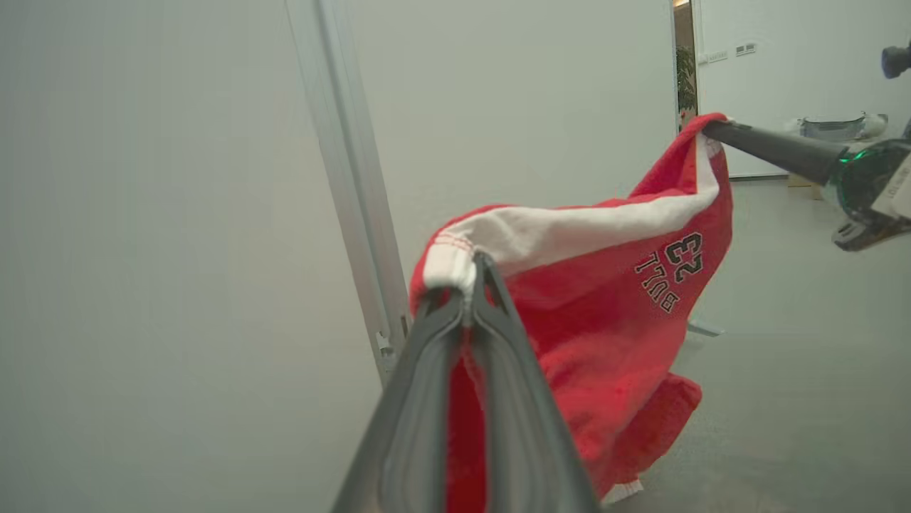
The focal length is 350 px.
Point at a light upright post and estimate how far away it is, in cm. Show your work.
Position in the image: (356, 213)
Opposite edges: (331, 191), (383, 180)
Span in pixels = sqrt((383 - 331)^2 + (191 - 180)^2) = 53 px
Real span: about 6.7 cm
Depth = focal length * real span / span in pixels = 350 * 6.7 / 53 = 44.2 cm
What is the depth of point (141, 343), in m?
0.30
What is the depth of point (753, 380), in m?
0.49
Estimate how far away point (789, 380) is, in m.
0.47
